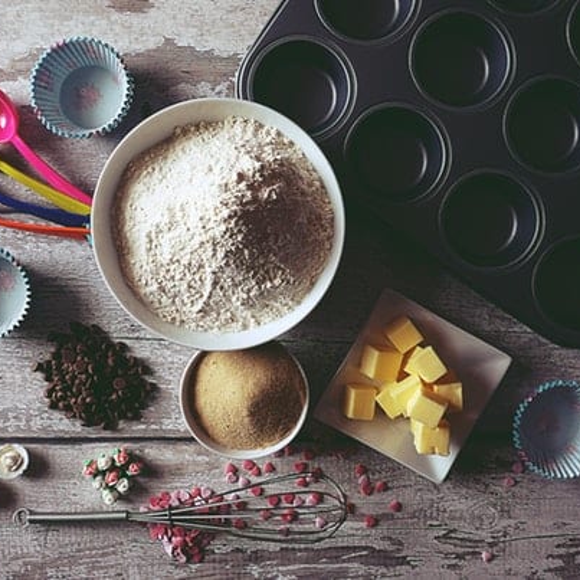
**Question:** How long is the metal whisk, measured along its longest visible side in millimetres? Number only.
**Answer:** 237

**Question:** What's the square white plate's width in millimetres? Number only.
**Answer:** 111

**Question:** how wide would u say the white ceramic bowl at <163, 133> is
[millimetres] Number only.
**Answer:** 163

